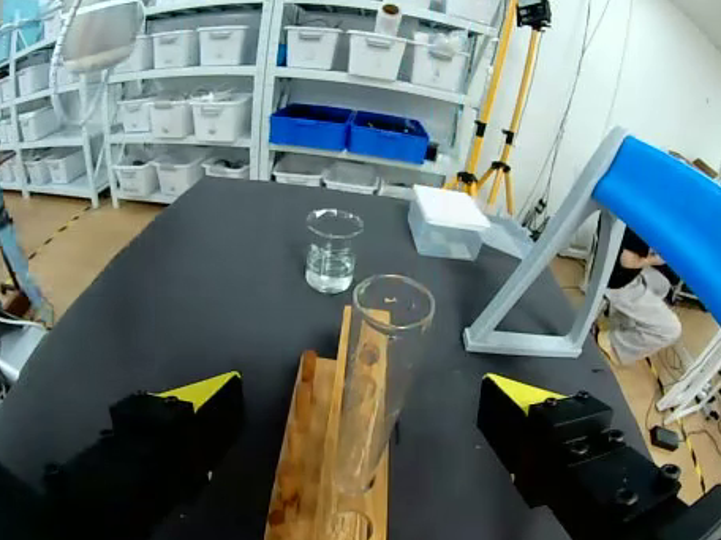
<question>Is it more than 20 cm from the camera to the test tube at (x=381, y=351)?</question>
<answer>Nope.</answer>
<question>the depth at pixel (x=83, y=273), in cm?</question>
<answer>Close to 136.1 cm.</answer>
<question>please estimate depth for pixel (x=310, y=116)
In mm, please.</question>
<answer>The camera is 2013 mm from pixel (x=310, y=116).</answer>
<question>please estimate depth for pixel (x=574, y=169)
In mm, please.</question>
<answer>Somewhere near 2167 mm.</answer>
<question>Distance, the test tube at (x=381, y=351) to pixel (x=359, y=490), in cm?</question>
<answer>10.9 cm or so.</answer>
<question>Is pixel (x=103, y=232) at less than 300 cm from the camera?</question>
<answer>Yep.</answer>
